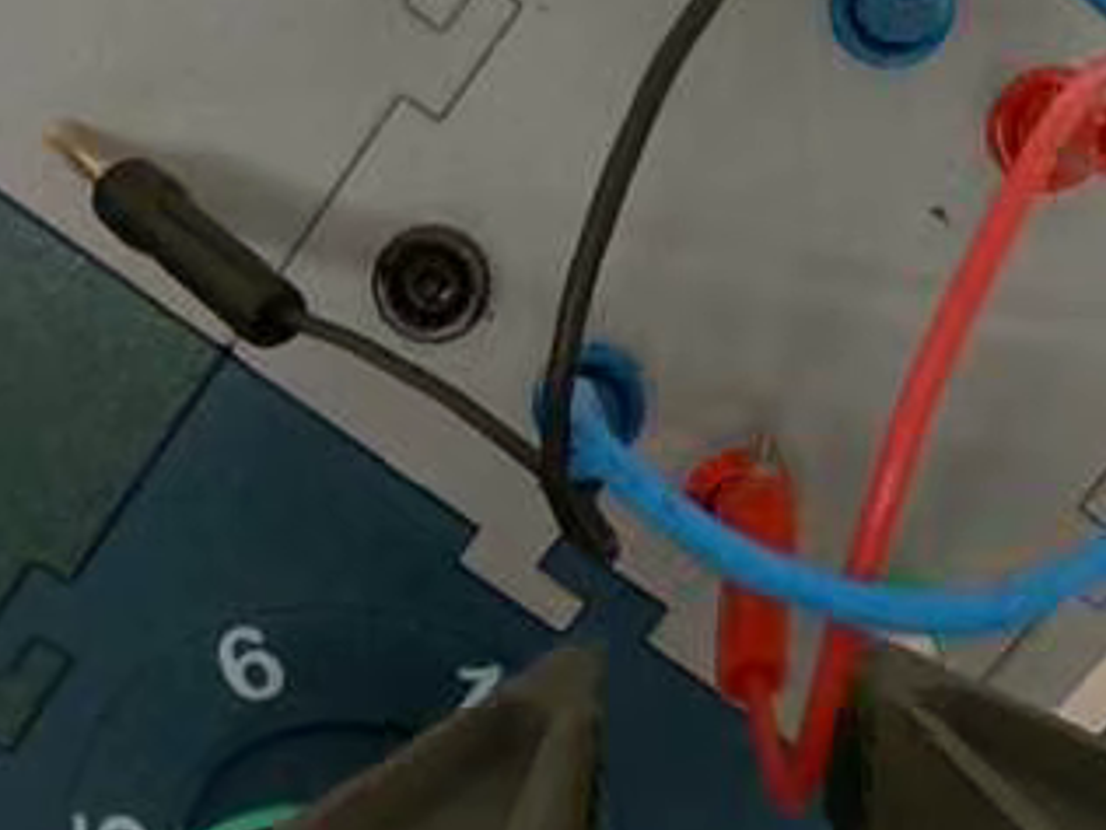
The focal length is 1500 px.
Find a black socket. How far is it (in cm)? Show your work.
Position in the image: (435, 271)
Edges: (372, 283), (488, 283)
Size in pixels = 488 - 372 = 116 px
Real size ≈ 1.4 cm
Depth = focal length · real size / size in pixels = 1500 · 1.4 / 116 = 18.1 cm
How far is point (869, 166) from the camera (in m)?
0.173
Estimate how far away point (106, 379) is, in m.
0.180
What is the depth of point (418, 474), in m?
0.183
